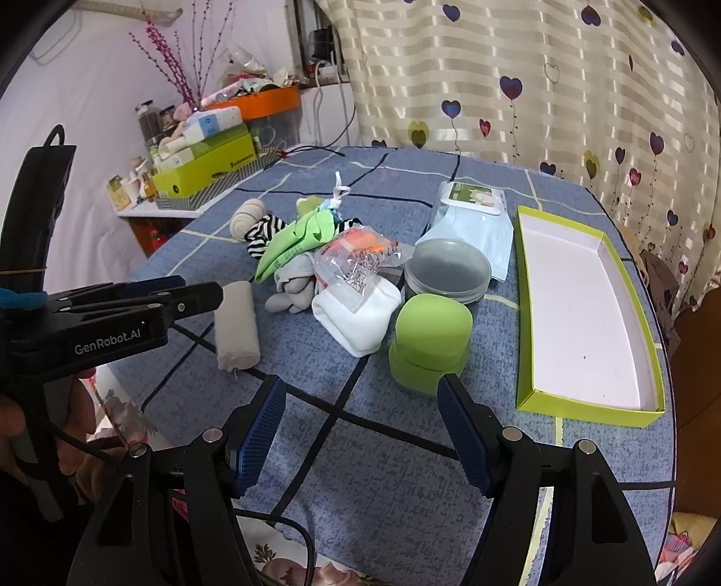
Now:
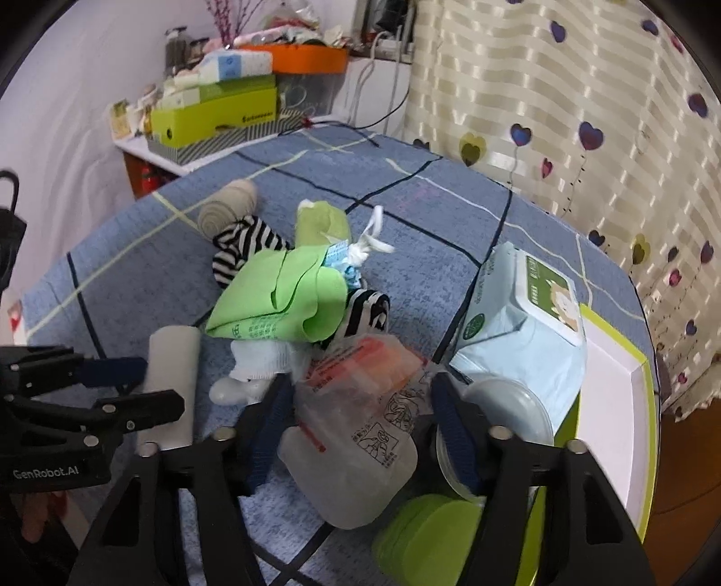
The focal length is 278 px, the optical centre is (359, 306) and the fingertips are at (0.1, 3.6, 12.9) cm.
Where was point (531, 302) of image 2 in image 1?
[451, 199]
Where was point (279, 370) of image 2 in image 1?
[306, 272]
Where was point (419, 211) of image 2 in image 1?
[384, 188]
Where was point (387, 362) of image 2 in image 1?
[360, 234]
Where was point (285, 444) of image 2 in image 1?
[317, 300]
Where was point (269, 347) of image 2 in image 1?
[297, 259]
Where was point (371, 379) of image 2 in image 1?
[353, 244]
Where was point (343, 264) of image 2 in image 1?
[328, 208]
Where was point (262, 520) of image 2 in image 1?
[312, 376]
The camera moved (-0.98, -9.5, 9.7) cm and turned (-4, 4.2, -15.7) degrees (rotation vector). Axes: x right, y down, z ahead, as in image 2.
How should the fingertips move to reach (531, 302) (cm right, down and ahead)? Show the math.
Same point in image 1: (451, 199)
Lens distortion: too large to triangulate
Depth ≈ 15.5 cm
Right of the camera ≈ 11.1 cm
Down from the camera ≈ -0.2 cm
Offset = (right, down, depth) - fingertips = (11.1, -0.2, 15.5) - (0.1, 3.6, 12.9) = (11.0, -3.8, 2.6) cm
Between the fingers? no
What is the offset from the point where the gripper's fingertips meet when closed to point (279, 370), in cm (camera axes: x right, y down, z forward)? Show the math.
Same point in image 1: (306, 272)
Lens distortion: small
Corrected for the turn = (306, 272) rotated by (4, -4.2, 15.7) degrees = (298, 235)
Shift in y = 235 - 370 = -135 px
Pixels from centre = 235 - 306 = -71 px
Depth = (focal length · move down - pixels from centre · move ahead) / shift = (278 · (-9.5) - (-71) · 9.7) / (-135) = (-2641 - (-688.7)) / (-135) = -1952.3 / (-135) = 14.5 cm
Right of the camera ≈ -4.4 cm
Down from the camera ≈ 3.5 cm
Offset = (right, down, depth) - fingertips = (-4.4, 3.5, 14.5) - (0.1, 3.6, 12.9) = (-4.5, -0.1, 1.6) cm
Between the fingers? maybe
